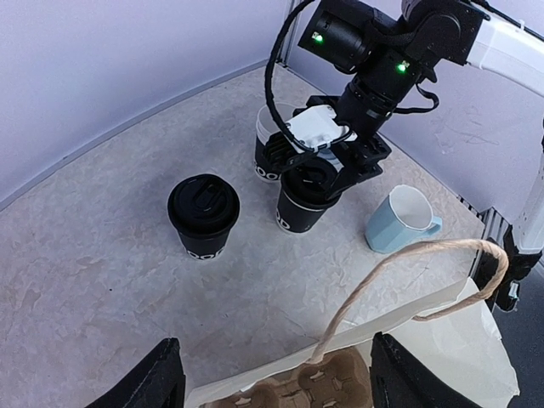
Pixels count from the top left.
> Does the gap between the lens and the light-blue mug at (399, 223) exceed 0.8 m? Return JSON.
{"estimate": false}
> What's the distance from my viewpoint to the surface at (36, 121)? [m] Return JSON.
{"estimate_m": 0.395}
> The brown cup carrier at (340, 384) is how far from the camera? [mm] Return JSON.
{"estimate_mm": 363}
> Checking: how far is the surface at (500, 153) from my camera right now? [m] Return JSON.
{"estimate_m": 0.563}
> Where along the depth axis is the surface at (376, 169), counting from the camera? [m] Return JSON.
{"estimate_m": 0.334}
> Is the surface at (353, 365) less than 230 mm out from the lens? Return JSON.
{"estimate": false}
